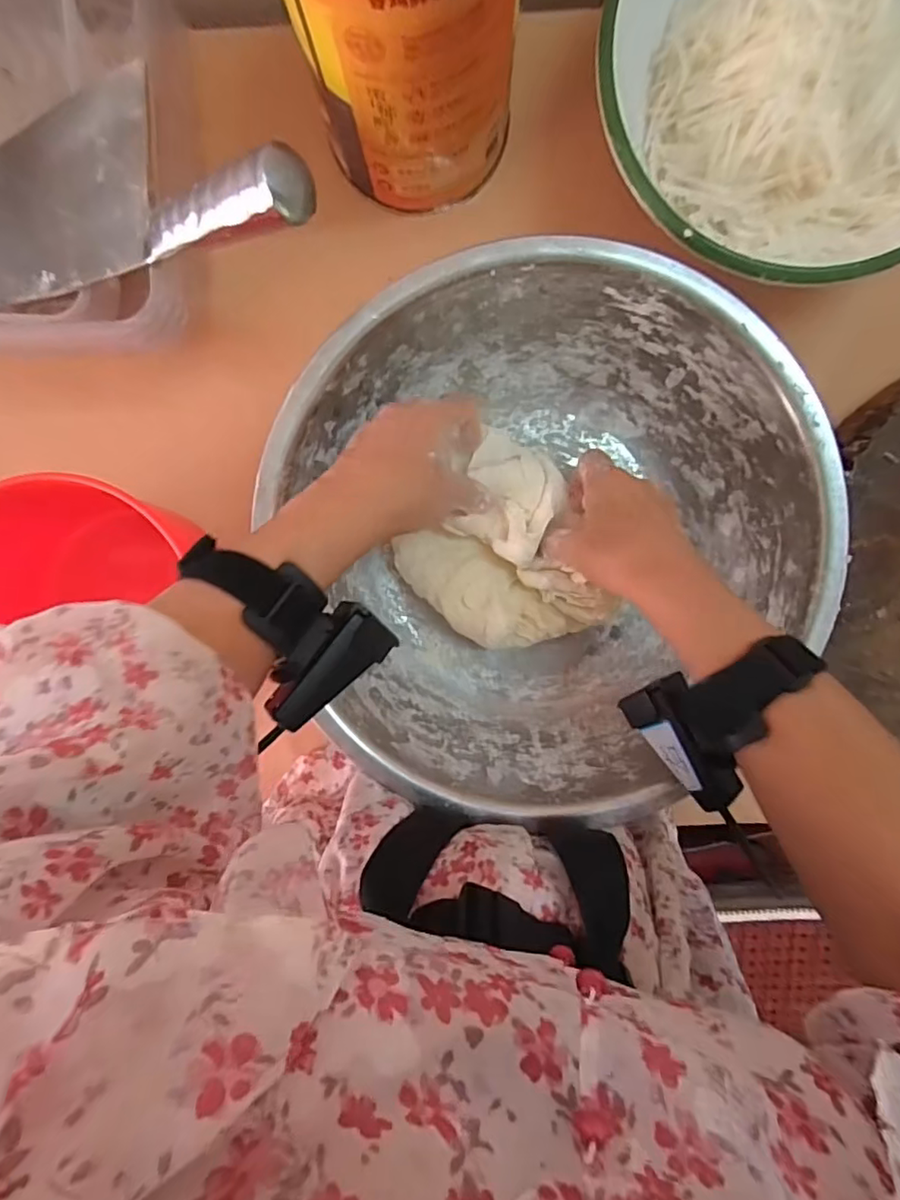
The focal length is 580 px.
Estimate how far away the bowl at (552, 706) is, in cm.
39.5
